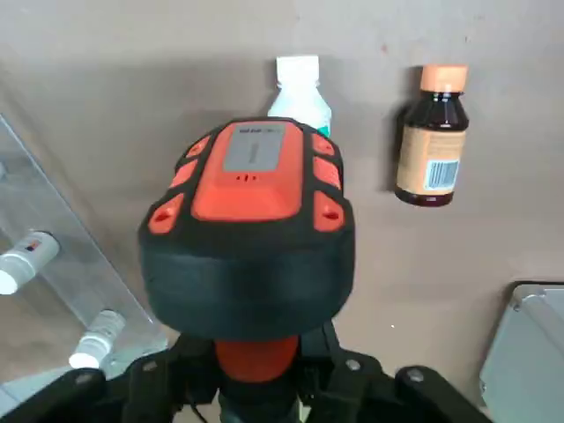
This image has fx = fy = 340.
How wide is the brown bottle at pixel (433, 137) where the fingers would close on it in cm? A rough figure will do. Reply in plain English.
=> Approximately 4 cm.
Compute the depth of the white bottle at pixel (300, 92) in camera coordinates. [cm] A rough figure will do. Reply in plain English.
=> Approximately 23 cm.
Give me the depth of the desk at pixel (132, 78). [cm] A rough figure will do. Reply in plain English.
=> Close to 26 cm.
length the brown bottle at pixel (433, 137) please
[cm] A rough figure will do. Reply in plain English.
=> Roughly 10 cm.
